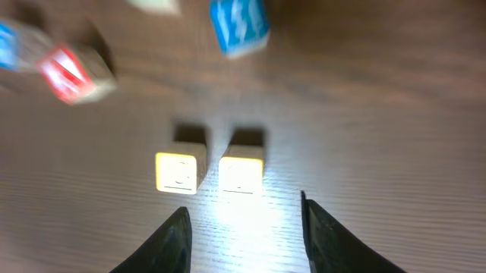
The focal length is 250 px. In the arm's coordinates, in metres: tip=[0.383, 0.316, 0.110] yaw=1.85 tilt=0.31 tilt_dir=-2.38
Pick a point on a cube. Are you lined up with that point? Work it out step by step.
Cube: at (241, 162)
Going straight down, the gripper lands at: (257, 168)
Offset right in the image ≈ -0.011 m
Offset up in the image ≈ 0.004 m
Image right, in the arm's axes = (cos(yaw), sin(yaw)) = (cos(1.85), sin(1.85)) = (-0.276, 0.961)
Image up, in the arm's axes = (-sin(yaw), cos(yaw)) = (-0.961, -0.276)
Move = offset right × image right + offset up × image up = -0.011 × (-0.276, 0.961) + 0.004 × (-0.961, -0.276) = (-0.001, -0.012) m
Target = tip + move = (0.383, 0.316) + (-0.001, -0.012) = (0.382, 0.304) m
Distance to move = √((-0.001)² + (-0.012)²) = 0.012 m
Lined up (within 0.02 m)? 0.012 < 0.02, so yes
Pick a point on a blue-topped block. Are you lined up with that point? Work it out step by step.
Blue-topped block: at (238, 16)
Going straight down, the gripper lands at: (257, 168)
Offset right in the image ≈ -0.012 m
Offset up in the image ≈ 0.098 m
Image right, in the arm's axes = (cos(yaw), sin(yaw)) = (cos(1.85), sin(1.85)) = (-0.276, 0.961)
Image up, in the arm's axes = (-sin(yaw), cos(yaw)) = (-0.961, -0.276)
Move = offset right × image right + offset up × image up = -0.012 × (-0.276, 0.961) + 0.098 × (-0.961, -0.276) = (-0.091, -0.039) m
Target = tip + move = (0.383, 0.316) + (-0.091, -0.039) = (0.292, 0.277) m
Distance to move = √((-0.091)² + (-0.039)²) = 0.099 m
Lined up (within 0.02 m)? 0.099 ≥ 0.02, so no
